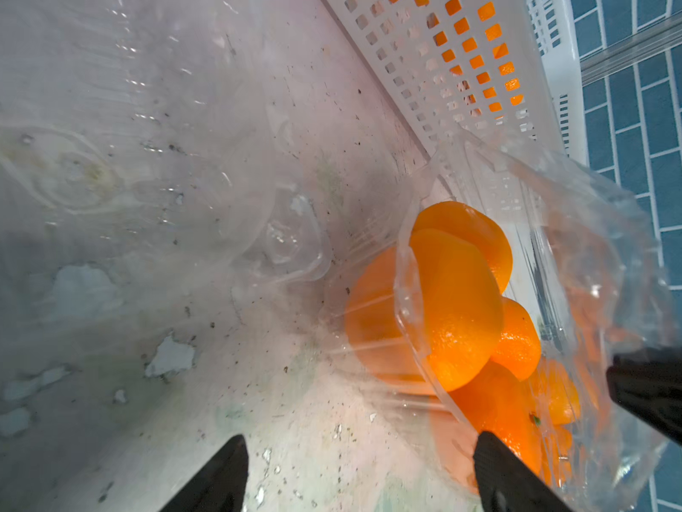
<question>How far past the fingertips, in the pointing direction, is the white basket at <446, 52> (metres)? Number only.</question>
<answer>0.162</answer>
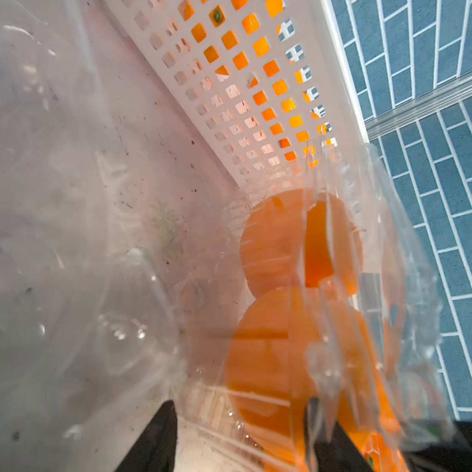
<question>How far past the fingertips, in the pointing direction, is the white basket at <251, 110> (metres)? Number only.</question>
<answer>0.143</answer>
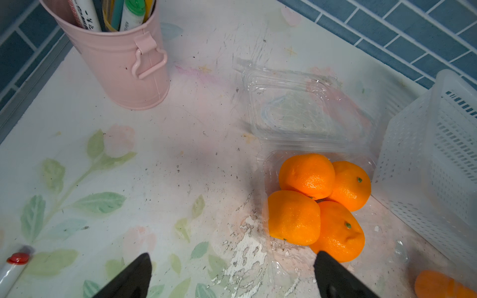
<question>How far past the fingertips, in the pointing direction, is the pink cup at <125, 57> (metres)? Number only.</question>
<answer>0.132</answer>
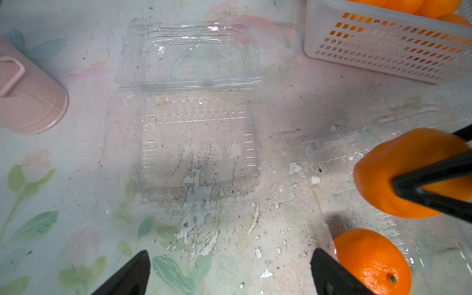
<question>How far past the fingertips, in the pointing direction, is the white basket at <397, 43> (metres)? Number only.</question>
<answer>0.233</answer>
